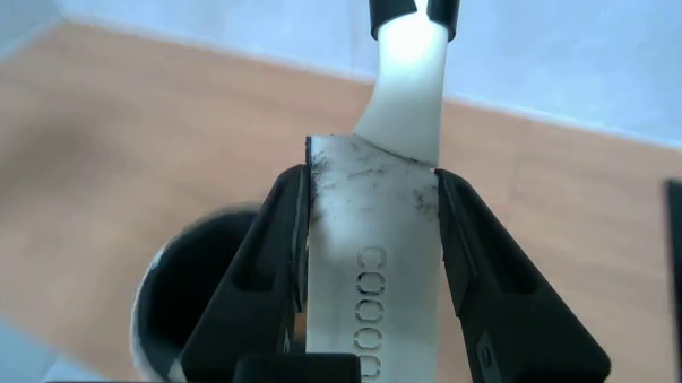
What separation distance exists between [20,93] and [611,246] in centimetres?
115.8

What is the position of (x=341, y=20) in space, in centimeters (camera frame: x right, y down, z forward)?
(0.0, -28.8, 61.8)

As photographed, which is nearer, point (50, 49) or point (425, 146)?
point (425, 146)

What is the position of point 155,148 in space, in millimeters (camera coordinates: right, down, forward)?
(-334, -78, 665)

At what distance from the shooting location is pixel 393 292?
0.121 m

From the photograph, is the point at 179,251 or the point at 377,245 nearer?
the point at 377,245

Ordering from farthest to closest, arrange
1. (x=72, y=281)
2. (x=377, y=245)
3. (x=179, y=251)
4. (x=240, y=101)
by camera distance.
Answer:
(x=240, y=101) → (x=72, y=281) → (x=179, y=251) → (x=377, y=245)

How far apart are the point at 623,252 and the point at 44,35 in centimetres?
124.0

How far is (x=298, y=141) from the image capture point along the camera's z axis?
0.625 metres

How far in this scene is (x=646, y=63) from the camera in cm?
48.1

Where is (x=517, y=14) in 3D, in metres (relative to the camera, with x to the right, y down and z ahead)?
(0.241, -0.243, 0.499)

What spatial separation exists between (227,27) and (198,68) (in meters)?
0.124

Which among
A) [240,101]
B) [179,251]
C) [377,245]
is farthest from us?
[240,101]

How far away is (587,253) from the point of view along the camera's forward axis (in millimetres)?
481

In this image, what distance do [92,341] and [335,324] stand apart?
0.475 m

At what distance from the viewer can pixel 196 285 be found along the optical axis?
0.277m

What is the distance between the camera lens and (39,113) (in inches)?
30.06

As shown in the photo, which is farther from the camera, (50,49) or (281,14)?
(50,49)

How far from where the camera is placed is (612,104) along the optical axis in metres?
0.540

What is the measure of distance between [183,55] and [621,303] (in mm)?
905

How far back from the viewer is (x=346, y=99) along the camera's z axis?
27.75 inches

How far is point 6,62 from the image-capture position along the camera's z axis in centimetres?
83.7

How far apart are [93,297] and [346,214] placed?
518 mm
